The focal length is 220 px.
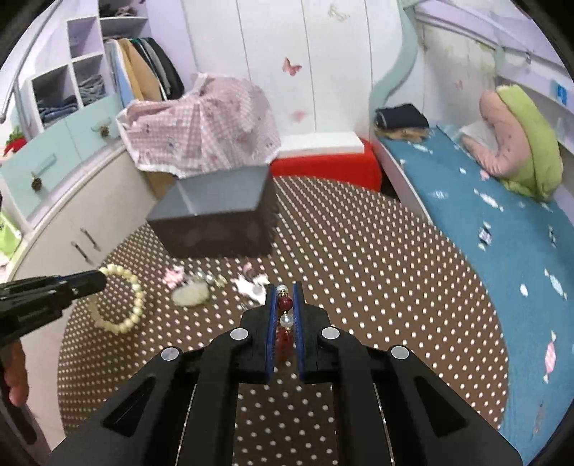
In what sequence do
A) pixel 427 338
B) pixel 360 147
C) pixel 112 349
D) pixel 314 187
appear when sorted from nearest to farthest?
1. pixel 427 338
2. pixel 112 349
3. pixel 314 187
4. pixel 360 147

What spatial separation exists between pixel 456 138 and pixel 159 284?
173.2 centimetres

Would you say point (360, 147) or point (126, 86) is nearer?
point (126, 86)

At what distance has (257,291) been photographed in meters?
0.214

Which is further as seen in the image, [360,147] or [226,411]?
[360,147]

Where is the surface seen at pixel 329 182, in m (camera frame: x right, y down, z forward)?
(0.075, -0.091, 0.346)

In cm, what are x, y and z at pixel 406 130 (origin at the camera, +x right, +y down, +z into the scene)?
(74.0, -64.7, 106.4)

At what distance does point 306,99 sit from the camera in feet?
4.219

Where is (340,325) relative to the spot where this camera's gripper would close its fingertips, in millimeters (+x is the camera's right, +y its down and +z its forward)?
(50, 41, 53)

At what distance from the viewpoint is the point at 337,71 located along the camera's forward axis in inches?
43.71

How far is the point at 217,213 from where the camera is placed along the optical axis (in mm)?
217

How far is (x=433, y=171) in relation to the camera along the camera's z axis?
2.755ft

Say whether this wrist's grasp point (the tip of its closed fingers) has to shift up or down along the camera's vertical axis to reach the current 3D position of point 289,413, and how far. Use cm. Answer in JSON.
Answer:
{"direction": "down", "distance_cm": 9.9}

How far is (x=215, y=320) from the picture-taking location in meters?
0.204

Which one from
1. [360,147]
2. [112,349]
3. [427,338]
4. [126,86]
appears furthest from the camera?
[360,147]

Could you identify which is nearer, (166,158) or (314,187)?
(314,187)

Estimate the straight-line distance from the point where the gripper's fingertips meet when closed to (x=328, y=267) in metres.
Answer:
0.112

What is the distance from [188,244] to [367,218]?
22.9 centimetres

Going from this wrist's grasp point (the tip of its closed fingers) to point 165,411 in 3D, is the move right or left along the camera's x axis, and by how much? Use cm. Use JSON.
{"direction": "left", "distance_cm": 3.1}

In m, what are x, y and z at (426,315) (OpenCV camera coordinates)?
(0.134, 0.072, 0.168)

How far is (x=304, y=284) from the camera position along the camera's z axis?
22.0 centimetres

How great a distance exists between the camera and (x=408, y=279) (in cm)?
20.0

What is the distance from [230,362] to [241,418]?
0.131 metres

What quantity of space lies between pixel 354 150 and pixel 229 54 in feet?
3.448

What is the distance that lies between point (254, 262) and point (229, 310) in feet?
0.208

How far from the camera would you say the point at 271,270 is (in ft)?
0.787

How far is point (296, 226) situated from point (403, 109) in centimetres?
134.6
